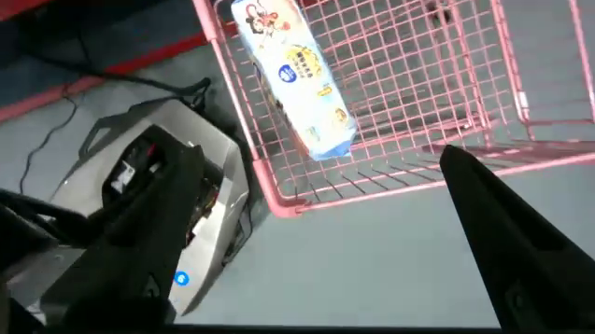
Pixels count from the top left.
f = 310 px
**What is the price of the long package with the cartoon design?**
The price of the package cannot be determined from this photo.

**Camera distance of the long pack at <293, 74>? Give it in cm. Answer in JSON.**
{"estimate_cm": 37.1}

**Check whether the distance from the camera to point <280, 292> exceeds 200 cm. Answer in JSON.**
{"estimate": false}

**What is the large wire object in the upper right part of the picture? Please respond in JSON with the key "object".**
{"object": "wire basket"}

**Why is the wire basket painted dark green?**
The wire basket is not dark green; it is pink.

